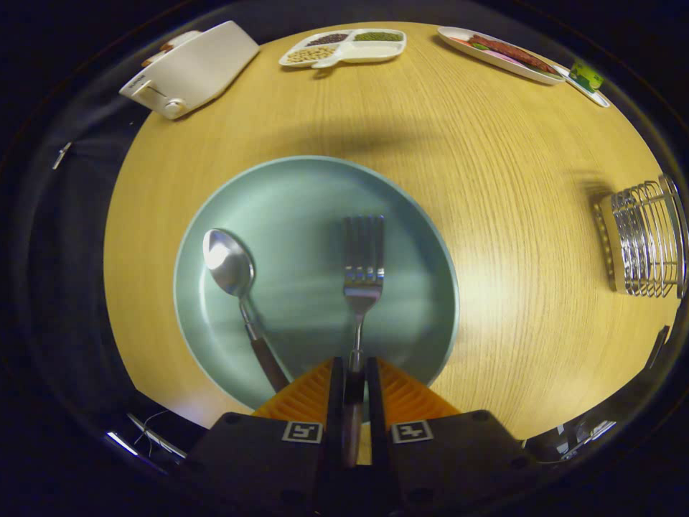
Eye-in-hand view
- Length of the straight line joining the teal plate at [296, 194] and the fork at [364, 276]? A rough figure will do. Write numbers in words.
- Eight centimetres.
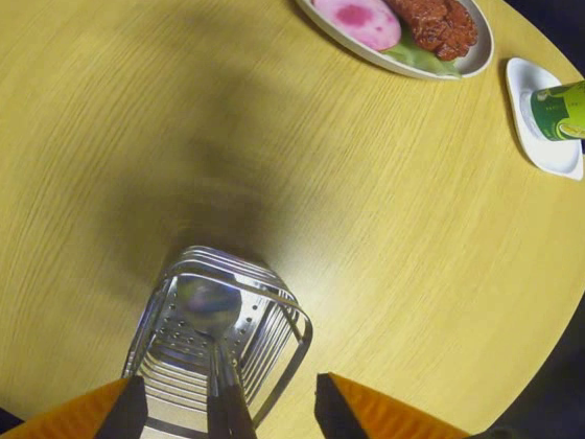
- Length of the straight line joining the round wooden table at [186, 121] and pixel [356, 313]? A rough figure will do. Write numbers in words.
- Twenty-one centimetres.
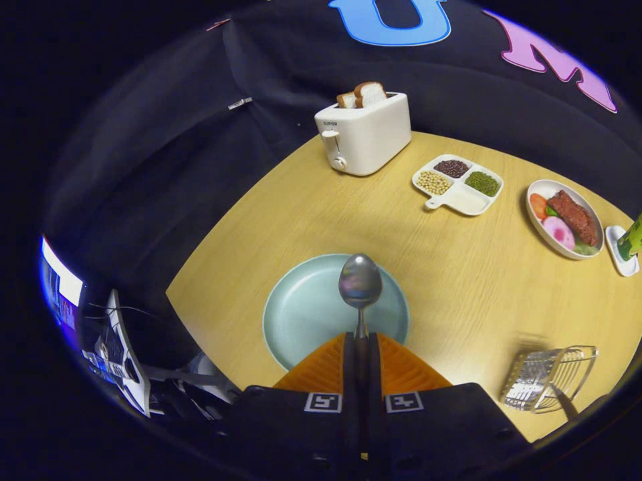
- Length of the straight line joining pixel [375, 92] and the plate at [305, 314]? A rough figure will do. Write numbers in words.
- Forty-eight centimetres.
